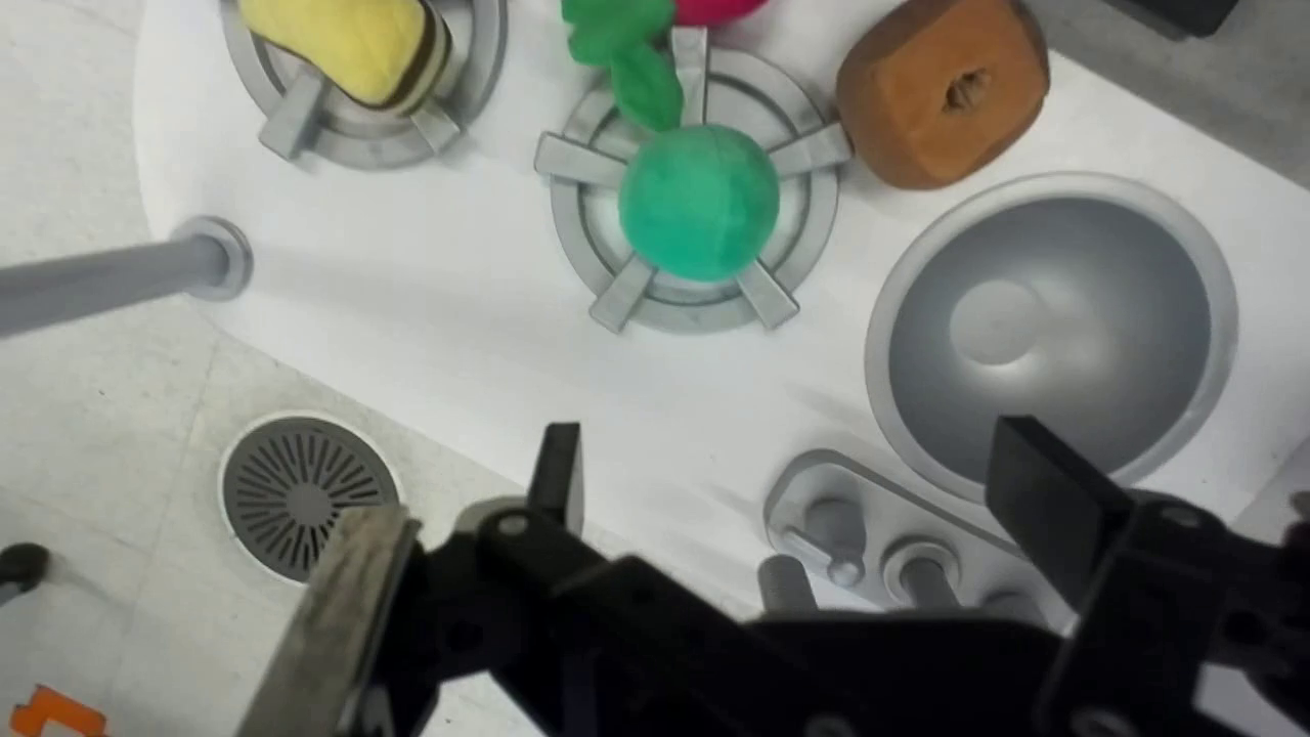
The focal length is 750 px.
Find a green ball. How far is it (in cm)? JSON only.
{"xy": [699, 203], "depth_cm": 29.8}
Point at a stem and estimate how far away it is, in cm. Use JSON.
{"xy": [926, 586], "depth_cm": 37.1}
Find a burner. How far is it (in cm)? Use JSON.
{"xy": [697, 315], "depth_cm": 37.4}
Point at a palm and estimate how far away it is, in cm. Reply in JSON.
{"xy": [901, 670], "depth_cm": 8.7}
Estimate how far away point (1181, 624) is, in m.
0.086
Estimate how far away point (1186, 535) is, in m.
0.110
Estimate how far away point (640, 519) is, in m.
0.415
